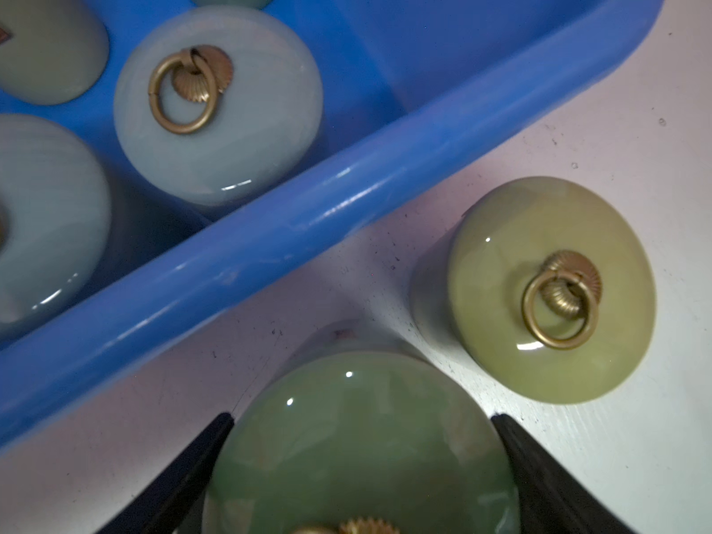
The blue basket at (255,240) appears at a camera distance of 7 cm.
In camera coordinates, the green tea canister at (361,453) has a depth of 7 cm.
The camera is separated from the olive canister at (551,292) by 10 cm.
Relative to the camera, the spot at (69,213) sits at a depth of 11 cm.
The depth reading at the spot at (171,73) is 11 cm.
